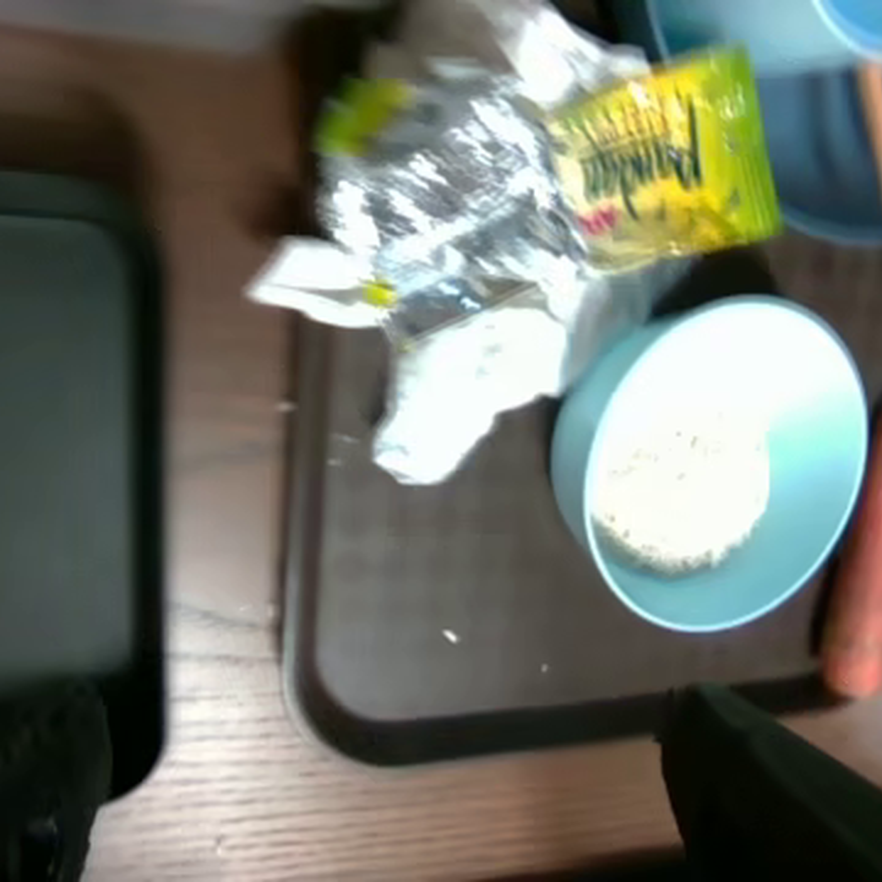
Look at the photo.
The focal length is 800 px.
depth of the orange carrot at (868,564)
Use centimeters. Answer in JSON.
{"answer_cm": 35.1}

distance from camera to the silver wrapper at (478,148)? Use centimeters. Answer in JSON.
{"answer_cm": 23.2}

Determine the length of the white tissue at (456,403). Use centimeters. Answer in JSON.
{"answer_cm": 7.4}

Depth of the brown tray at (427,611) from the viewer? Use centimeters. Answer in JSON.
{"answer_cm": 30.8}

